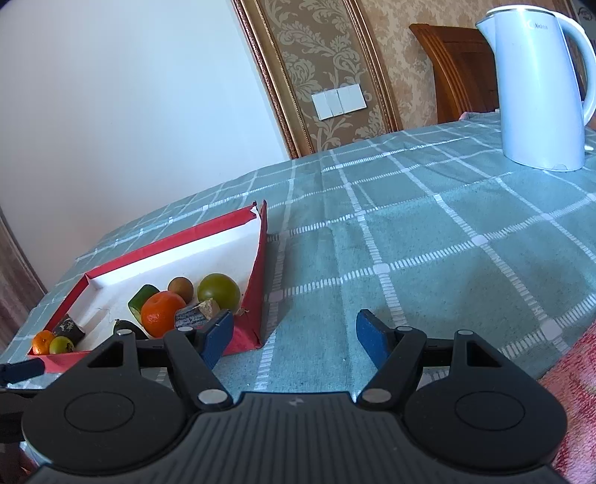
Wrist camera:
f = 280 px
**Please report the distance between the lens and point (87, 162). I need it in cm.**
Maybe 75.6 centimeters.

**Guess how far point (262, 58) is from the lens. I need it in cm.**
Point (262, 58) sits about 68.3 centimeters away.

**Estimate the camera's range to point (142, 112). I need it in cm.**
Its depth is about 74.7 centimeters.

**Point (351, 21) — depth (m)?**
I'd estimate 0.684 meters.

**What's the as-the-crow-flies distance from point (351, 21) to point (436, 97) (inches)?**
Close to 18.1 inches.

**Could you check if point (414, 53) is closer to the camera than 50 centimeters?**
no

